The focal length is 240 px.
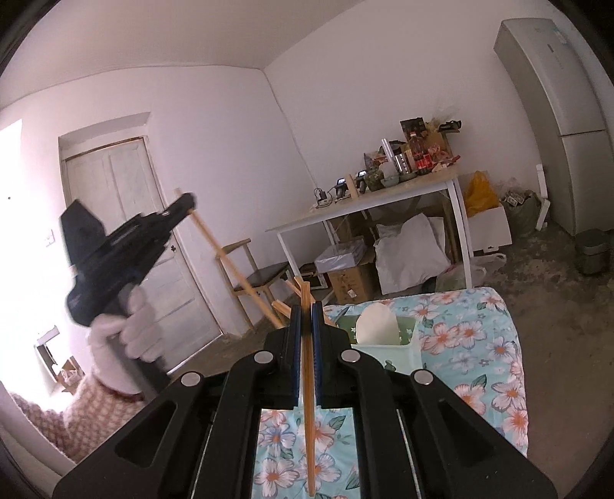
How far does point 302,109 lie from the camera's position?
2.436 metres

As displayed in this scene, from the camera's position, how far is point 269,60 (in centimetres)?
227.6

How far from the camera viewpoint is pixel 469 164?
159.5 cm

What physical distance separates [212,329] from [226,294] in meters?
0.388

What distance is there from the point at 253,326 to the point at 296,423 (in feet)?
5.566

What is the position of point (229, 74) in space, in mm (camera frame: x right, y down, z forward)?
(-889, -2147, 2120)

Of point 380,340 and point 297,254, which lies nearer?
point 380,340

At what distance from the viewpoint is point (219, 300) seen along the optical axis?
73.20 inches

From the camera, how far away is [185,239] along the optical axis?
174.7 cm

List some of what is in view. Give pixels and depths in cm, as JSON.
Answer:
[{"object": "floral cloth", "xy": [480, 346], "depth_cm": 29.8}, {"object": "pale green utensil holder", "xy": [404, 349], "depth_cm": 24.2}, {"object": "white door", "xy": [127, 200], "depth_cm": 150.1}]

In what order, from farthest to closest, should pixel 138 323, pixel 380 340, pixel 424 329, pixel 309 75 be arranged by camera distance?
1. pixel 309 75
2. pixel 424 329
3. pixel 380 340
4. pixel 138 323

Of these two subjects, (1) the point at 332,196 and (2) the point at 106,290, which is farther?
(1) the point at 332,196

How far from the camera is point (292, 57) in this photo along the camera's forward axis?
2.171 meters

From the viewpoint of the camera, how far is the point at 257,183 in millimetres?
2234

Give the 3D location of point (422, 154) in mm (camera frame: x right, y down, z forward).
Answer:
(727, -611, 1231)

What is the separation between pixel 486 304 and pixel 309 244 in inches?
87.90

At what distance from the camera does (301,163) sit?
2.724 m

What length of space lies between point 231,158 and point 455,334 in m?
2.242
